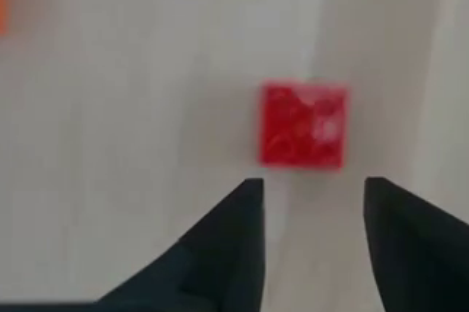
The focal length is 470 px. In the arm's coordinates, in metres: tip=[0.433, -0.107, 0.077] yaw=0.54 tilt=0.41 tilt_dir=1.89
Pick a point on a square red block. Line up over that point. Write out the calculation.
Square red block: pixel (303, 127)
Going straight down, the gripper lands at: (271, 180)
Offset right in the image ≈ 0.010 m
Offset up in the image ≈ 0.021 m
Image right, in the arm's axes = (cos(yaw), sin(yaw)) = (cos(0.54), sin(0.54)) = (0.858, 0.514)
Image up, in the arm's axes = (-sin(yaw), cos(yaw)) = (-0.514, 0.858)
Move = offset right × image right + offset up × image up = 0.010 × (0.858, 0.514) + 0.021 × (-0.514, 0.858) = (-0.002, 0.023) m
Target = tip + move = (0.433, -0.107) + (-0.002, 0.023) = (0.431, -0.084) m
Distance to move = √((-0.002)² + 0.023²) = 0.023 m
Lined up before moving (within 0.02 m)? 0.023 ≥ 0.02, so no
